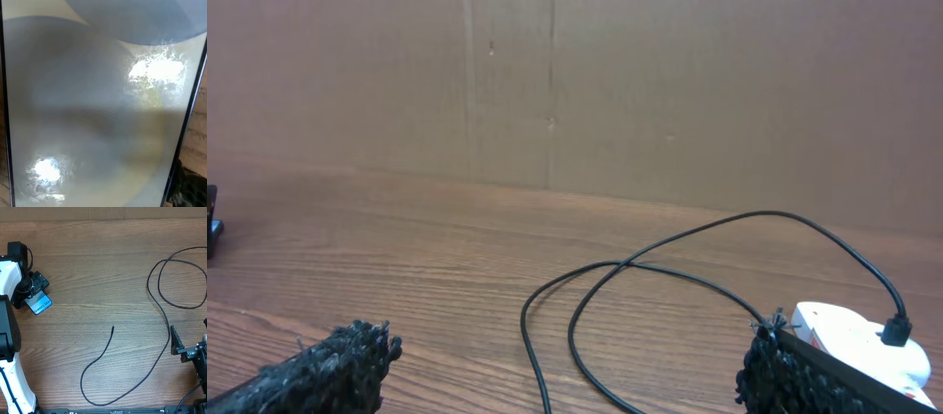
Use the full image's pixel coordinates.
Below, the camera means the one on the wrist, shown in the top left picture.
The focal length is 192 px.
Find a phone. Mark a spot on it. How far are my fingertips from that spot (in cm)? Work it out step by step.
Where the fingertips would meet: pixel (78, 173), depth ≈ 9.5 cm
Phone: pixel (103, 100), depth ≈ 8.1 cm
Forward = object depth - fingertip depth = 8.1 - 9.5 = -1.4 cm
Right of the fingertips ≈ 1.1 cm
Down from the fingertips ≈ -3.6 cm
Total distance = sqrt(forward^2 + right^2 + down^2) = sqrt((-1.4)^2 + 1.1^2 + (-3.6)^2) = 4.0 cm
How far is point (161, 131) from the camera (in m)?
0.086
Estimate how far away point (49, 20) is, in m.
0.070
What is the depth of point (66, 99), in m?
0.081
